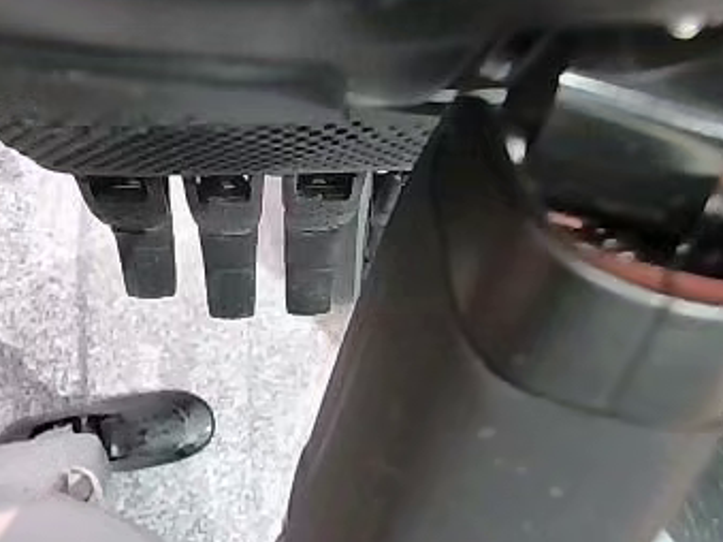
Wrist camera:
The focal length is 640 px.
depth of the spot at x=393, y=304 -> 2.5 inches
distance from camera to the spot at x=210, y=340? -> 22.5 inches
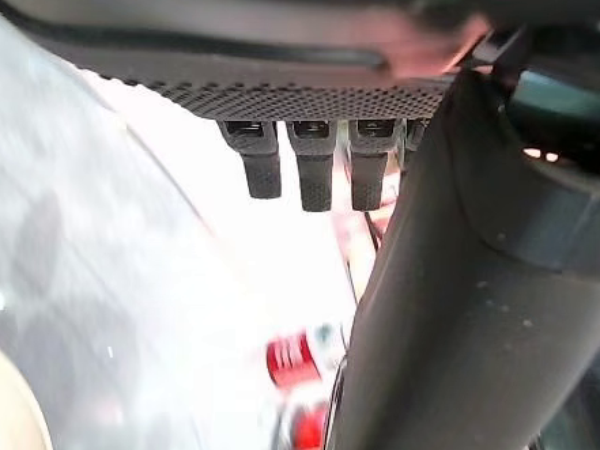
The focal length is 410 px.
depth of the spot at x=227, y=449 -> 15.7 inches
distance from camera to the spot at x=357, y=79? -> 2.6 inches
